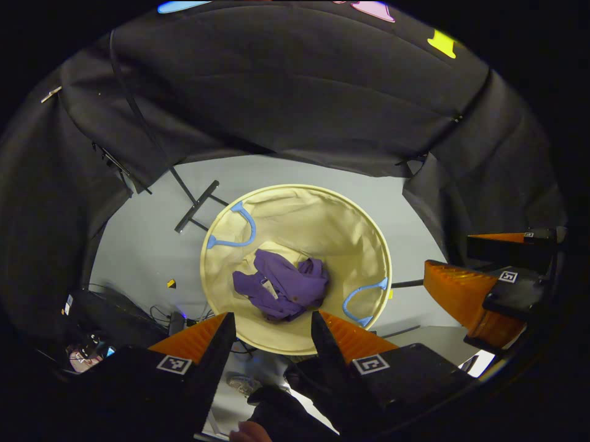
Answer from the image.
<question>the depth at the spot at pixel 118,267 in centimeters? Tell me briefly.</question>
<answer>Close to 56.5 centimeters.</answer>
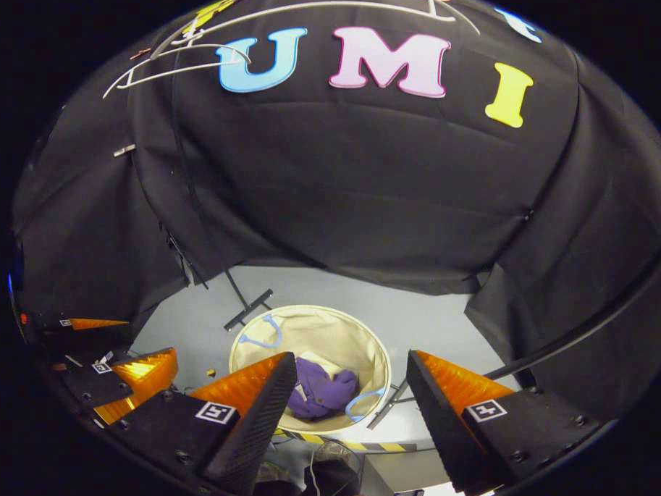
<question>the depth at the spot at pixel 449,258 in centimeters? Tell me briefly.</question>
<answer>Close to 100.6 centimeters.</answer>
